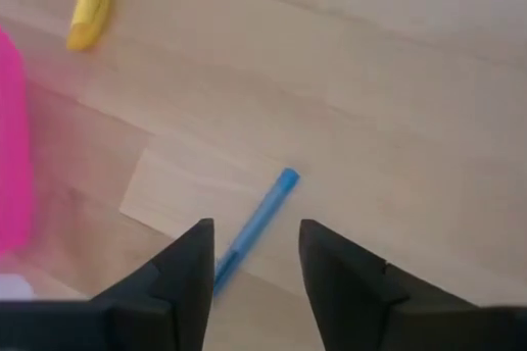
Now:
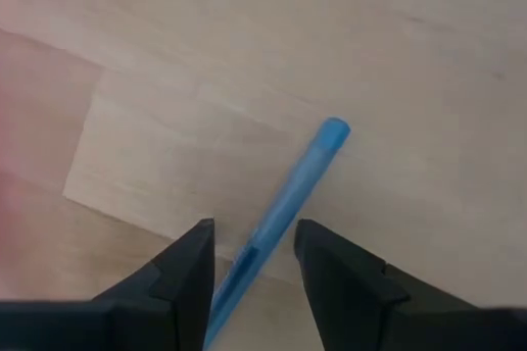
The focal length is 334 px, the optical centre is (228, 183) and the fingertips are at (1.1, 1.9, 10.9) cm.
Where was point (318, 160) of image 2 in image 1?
[279, 193]
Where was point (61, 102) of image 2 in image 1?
[128, 155]
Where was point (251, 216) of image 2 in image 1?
[235, 229]
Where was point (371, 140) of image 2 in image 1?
[314, 184]
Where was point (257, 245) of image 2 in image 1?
[238, 250]
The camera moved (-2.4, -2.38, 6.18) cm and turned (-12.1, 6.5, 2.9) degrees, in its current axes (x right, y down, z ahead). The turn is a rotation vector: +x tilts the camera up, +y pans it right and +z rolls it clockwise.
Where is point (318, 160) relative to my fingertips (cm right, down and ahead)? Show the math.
In image 1: (279, 193)
Lens distortion: small
Without the rotation = (279, 193) rotated by (12.1, -6.5, -2.9) degrees = (240, 120)
Shift in x = 240 - 318 = -78 px
Pixels from centre = 240 - 228 = 12 px
Depth = (focal length * move right - pixels from centre * move ahead) / shift = (334 * (-2.4) - 12 * 6.18) / (-78) = (-801.6 - 74.16) / (-78) = -875.76 / (-78) = 11.2 cm
Right of the camera = (x - centre x) * depth / focal length = (318 - 228) * 11.2 / 334 = 3.0 cm
Down from the camera = (y - centre y) * depth / focal length = (160 - 183) * 11.2 / 334 = -0.8 cm
Offset = (right, down, depth) - fingertips = (3.0, -0.8, 11.2) - (1.1, 1.9, 10.9) = (1.9, -2.7, 0.3) cm
Is that point where the fingertips would close? no
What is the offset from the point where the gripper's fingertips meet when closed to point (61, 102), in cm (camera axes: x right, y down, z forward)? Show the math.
In image 1: (128, 155)
Lens distortion: small, but the parallax is too slight for a reliable depth
Estimated depth ≈ 11.4 cm
Right of the camera = (x - centre x) * depth / focal length = (61 - 228) * 11.4 / 334 = -5.7 cm
Down from the camera = (y - centre y) * depth / focal length = (102 - 183) * 11.4 / 334 = -2.8 cm
Offset = (right, down, depth) - fingertips = (-5.7, -2.8, 11.4) - (1.1, 1.9, 10.9) = (-6.8, -4.7, 0.5) cm
Is that point where the fingertips would close? no
